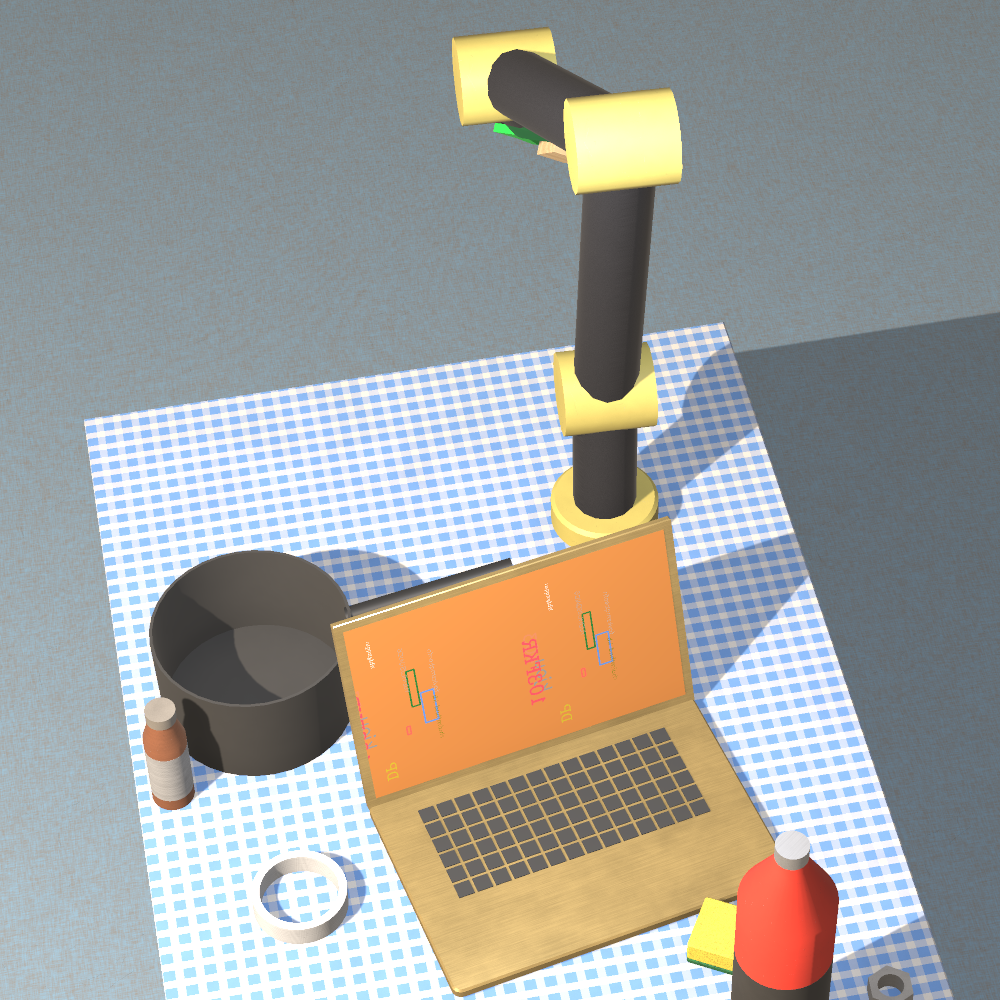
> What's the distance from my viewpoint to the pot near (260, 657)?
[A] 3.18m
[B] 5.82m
A
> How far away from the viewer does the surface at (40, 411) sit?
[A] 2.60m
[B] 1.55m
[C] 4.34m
C
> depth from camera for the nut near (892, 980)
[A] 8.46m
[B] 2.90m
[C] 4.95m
B
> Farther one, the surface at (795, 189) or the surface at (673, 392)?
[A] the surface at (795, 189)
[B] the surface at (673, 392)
A
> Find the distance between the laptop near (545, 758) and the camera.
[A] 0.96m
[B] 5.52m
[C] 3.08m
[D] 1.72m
C
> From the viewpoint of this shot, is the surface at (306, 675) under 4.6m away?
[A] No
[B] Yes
B
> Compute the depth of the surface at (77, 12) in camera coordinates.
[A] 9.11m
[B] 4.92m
B
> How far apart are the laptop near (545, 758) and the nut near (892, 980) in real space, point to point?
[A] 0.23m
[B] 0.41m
B
